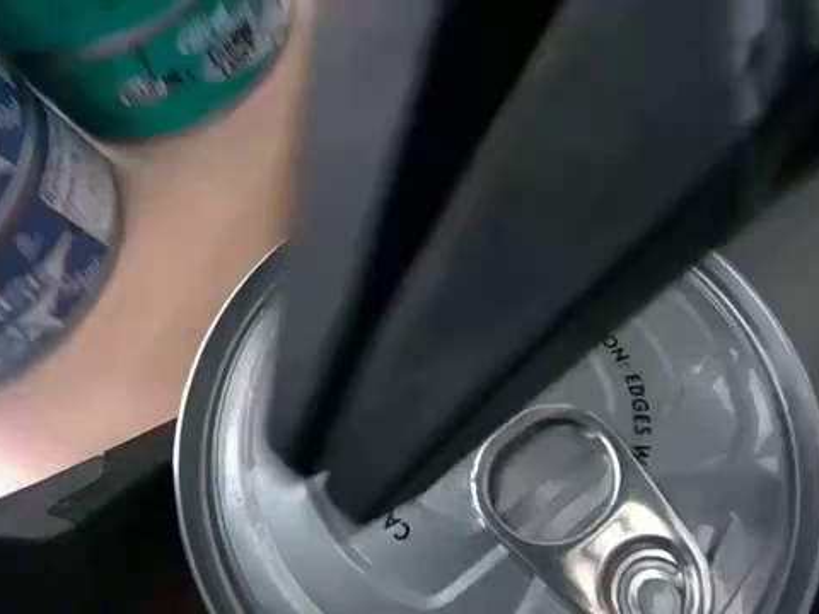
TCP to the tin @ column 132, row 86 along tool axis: 2.7 inches.
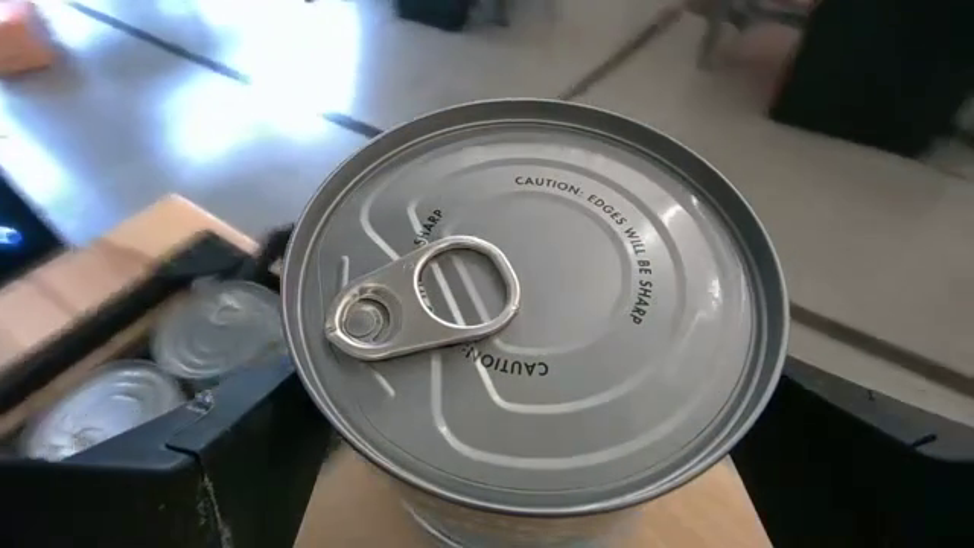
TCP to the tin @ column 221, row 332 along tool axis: 9.5 inches.
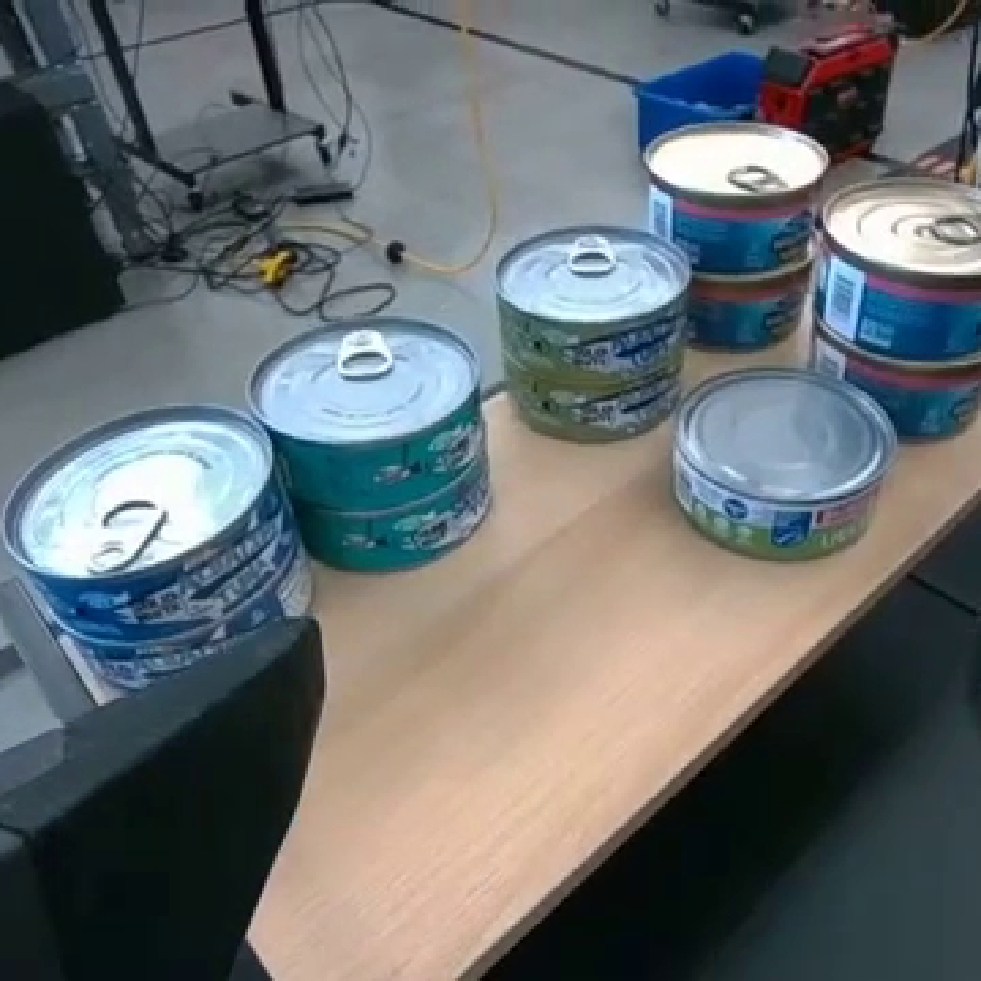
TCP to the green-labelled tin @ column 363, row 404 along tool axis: 8.6 inches.
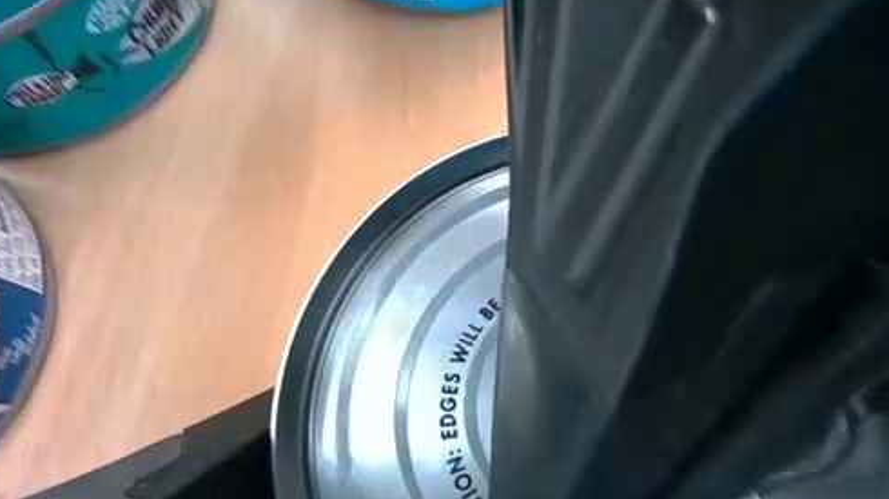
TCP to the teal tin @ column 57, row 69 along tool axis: 1.4 inches.
